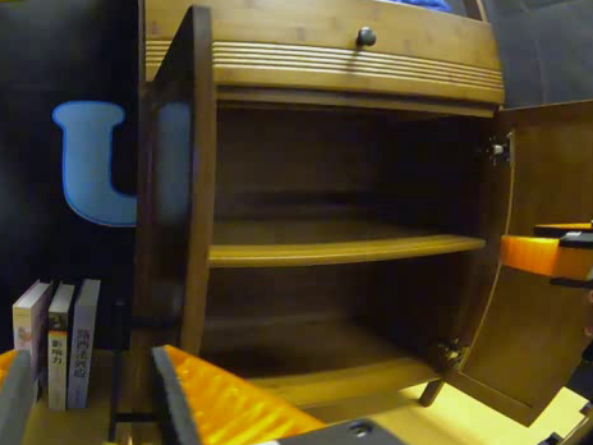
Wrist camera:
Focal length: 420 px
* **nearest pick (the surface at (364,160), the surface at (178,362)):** The surface at (178,362)
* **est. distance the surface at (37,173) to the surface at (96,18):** 44 cm
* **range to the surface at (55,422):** 56 cm
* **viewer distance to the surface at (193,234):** 20 cm
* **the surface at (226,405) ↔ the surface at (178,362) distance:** 3 cm
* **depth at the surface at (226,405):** 11 cm
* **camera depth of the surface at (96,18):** 73 cm
